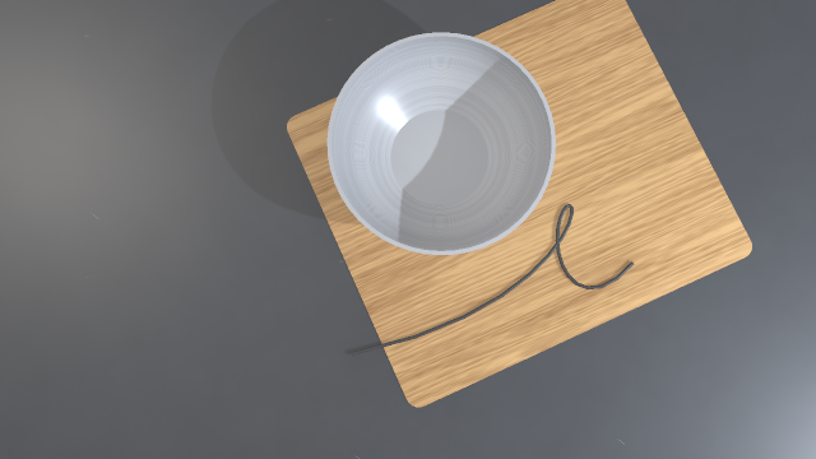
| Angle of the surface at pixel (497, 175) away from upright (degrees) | 55 degrees |
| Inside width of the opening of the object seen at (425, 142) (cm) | 22.6 centimetres |
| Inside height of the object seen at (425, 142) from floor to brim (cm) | 7.0 centimetres |
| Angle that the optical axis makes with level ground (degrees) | 82 degrees |
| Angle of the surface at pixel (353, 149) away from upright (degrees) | 44 degrees |
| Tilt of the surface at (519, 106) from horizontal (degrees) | 50 degrees |
